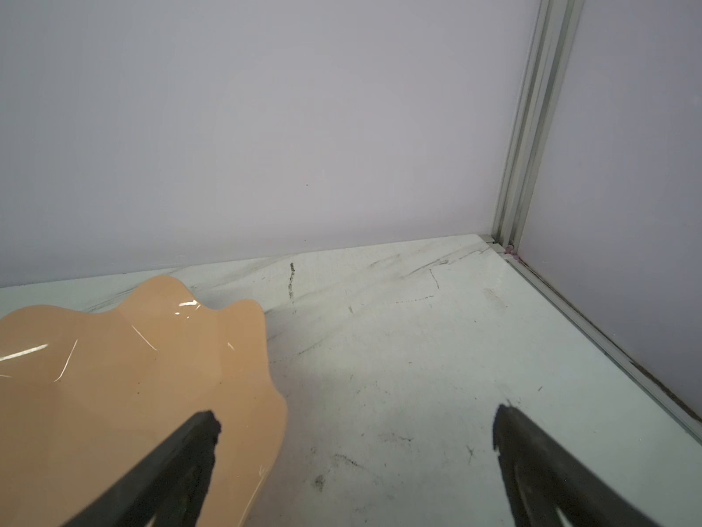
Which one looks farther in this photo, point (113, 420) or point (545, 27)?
point (545, 27)

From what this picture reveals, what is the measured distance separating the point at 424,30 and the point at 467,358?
36.2cm

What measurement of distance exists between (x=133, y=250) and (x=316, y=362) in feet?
1.080

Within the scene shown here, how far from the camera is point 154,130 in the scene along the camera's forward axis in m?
0.359

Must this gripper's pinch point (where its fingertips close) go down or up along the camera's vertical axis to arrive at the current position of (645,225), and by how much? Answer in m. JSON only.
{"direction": "up", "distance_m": 0.084}

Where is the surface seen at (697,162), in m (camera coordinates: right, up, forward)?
(0.292, 0.079, 0.246)

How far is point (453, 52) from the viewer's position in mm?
380

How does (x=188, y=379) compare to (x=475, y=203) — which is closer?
(x=188, y=379)

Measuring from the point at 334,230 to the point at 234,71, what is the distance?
229mm

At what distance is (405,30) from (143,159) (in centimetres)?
36.0

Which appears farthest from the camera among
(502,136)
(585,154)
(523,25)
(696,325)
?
(502,136)

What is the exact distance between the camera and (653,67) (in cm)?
26.9

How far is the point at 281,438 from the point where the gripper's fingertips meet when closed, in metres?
0.071

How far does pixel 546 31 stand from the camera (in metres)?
0.360

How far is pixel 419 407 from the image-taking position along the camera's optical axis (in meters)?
0.233

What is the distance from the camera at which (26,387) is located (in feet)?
0.740

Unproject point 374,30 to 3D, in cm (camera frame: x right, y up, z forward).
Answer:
(2.9, 26.3, 35.3)

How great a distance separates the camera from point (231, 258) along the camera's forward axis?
0.445 metres

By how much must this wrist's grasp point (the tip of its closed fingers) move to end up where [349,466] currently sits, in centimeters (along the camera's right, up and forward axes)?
(-0.2, -7.8, 10.4)

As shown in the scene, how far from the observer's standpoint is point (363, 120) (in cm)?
39.7

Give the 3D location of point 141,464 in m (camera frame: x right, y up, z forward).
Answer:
(-0.051, -0.046, 0.072)

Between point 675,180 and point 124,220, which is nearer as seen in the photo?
point 675,180

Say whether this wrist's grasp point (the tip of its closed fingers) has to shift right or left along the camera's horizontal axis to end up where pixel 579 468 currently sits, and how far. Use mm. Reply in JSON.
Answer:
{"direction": "right", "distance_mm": 53}

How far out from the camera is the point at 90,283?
38.9cm

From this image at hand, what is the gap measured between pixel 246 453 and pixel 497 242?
1.519ft

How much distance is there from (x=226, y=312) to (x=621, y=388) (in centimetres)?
32.8

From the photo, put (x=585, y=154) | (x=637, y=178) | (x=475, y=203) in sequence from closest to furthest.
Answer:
(x=637, y=178) → (x=585, y=154) → (x=475, y=203)
